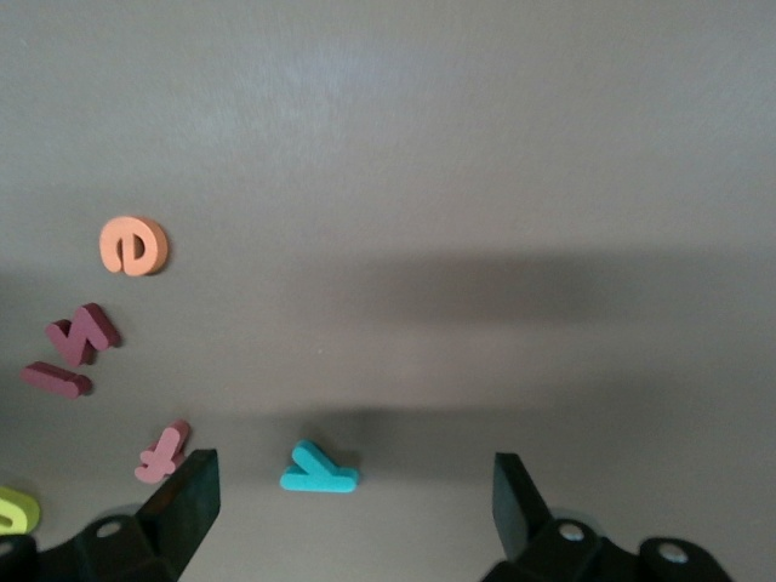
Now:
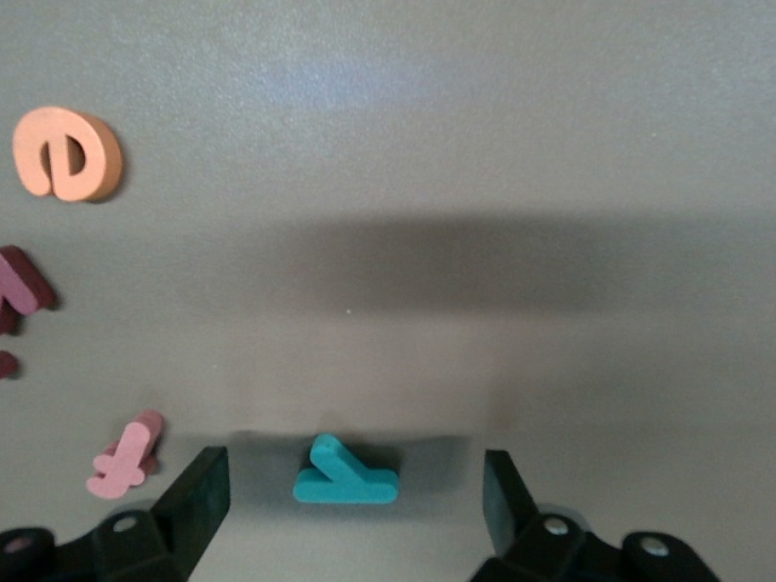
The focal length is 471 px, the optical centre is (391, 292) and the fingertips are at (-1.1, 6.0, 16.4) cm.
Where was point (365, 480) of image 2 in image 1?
[332, 474]
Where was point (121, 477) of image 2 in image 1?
[159, 467]
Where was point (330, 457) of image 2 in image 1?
[307, 457]
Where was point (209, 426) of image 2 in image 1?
[223, 430]
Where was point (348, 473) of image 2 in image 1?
[320, 469]
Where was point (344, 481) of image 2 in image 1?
[317, 475]
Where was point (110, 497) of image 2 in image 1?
[151, 482]
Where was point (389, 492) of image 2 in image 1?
[350, 484]
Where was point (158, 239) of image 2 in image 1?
[192, 297]
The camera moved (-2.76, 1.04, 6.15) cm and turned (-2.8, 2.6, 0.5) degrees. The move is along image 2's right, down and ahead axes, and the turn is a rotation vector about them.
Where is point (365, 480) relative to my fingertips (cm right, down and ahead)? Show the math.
Match in image 1: (332, 474)
Lens distortion: small
Corrected for the turn = (332, 474) rotated by (2.8, -2.6, -0.5) degrees = (313, 450)
Shift in x = 313 - 365 = -52 px
Pixels from centre = 313 - 391 = -78 px
Depth = (focal length * move right - pixels from centre * move ahead) / shift = (471 * (-2.76) - (-78) * 6.15) / (-52) = (-1299.96 - (-479.7)) / (-52) = -820.26 / (-52) = 15.8 cm
Right of the camera = (x - centre x) * depth / focal length = (365 - 391) * 15.8 / 471 = -0.9 cm
Down from the camera = (y - centre y) * depth / focal length = (480 - 292) * 15.8 / 471 = 6.3 cm
Offset = (right, down, depth) - fingertips = (-0.9, 6.3, 15.8) - (-1.1, 6.0, 16.4) = (0.2, 0.3, -0.6) cm
Between the fingers? yes
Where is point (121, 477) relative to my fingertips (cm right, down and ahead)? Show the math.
Match in image 1: (159, 467)
Lens distortion: small
Corrected for the turn = (159, 467) rotated by (2.8, -2.6, -0.5) degrees = (138, 447)
Shift in y = 447 - 477 = -30 px
Pixels from centre = 447 - 292 = 155 px
Depth = (focal length * move down - pixels from centre * move ahead) / shift = (471 * 1.04 - 155 * 6.15) / (-30) = (489.84 - 953.25) / (-30) = -463.41 / (-30) = 15.4 cm
Right of the camera = (x - centre x) * depth / focal length = (121 - 391) * 15.4 / 471 = -8.8 cm
Down from the camera = (y - centre y) * depth / focal length = (477 - 292) * 15.4 / 471 = 6.0 cm
Offset = (right, down, depth) - fingertips = (-8.8, 6.0, 15.4) - (-1.1, 6.0, 16.4) = (-7.7, 0.0, -1.0) cm
Between the fingers? no
